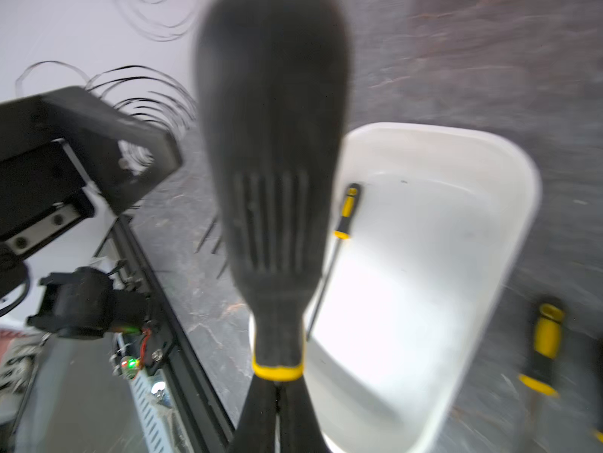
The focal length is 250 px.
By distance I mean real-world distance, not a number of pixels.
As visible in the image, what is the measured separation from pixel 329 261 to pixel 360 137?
0.128m

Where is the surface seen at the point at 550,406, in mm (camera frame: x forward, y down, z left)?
(191, 114, -167)

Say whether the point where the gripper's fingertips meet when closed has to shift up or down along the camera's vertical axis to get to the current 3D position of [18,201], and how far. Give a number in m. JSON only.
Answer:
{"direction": "up", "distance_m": 0.062}

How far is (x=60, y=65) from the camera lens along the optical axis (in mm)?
428

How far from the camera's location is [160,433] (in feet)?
1.068

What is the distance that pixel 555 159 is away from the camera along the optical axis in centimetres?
23.4

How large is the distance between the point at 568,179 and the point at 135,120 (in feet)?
1.019

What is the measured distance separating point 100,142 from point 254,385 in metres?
0.141

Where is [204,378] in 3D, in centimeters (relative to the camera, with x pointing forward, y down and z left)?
(32.5, 18.8, 13.1)

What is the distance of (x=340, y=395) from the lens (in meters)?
0.242

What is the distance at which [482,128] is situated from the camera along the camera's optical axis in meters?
0.268

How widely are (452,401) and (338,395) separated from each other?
9.1cm

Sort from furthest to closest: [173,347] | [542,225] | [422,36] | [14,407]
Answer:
1. [14,407]
2. [173,347]
3. [422,36]
4. [542,225]

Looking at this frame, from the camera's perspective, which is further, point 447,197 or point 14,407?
point 14,407

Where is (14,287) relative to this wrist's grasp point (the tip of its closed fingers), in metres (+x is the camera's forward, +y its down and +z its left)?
(0.013, -0.023, 0.130)

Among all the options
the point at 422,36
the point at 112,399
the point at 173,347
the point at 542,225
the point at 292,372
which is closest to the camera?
the point at 292,372

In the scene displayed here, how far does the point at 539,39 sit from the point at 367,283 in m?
0.277

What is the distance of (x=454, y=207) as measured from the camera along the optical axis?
0.829 feet

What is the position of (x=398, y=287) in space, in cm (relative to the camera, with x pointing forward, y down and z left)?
(25.3, 5.4, -9.1)

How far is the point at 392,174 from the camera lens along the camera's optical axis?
0.290 m

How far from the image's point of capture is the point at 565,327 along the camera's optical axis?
0.656 feet

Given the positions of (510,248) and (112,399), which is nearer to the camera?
(510,248)

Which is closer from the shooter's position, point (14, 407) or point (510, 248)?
point (510, 248)

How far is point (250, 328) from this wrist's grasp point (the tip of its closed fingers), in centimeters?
24.2

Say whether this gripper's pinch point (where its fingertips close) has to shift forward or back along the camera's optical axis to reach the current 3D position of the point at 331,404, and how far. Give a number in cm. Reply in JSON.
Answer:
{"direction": "forward", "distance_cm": 13.5}

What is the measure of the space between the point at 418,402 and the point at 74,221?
0.281 m

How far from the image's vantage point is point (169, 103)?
58.3 centimetres
